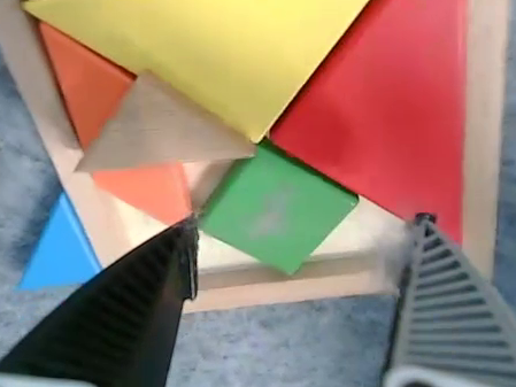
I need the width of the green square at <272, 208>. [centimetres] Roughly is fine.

3cm wide.

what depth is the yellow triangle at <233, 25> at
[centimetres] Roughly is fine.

Somewhere near 12cm.

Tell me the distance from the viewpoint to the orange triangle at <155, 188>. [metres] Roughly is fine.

About 0.15m.

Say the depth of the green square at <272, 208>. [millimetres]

The camera is 149mm from the green square at <272, 208>.

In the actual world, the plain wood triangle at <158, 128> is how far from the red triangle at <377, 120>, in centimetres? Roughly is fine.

It's about 6cm.

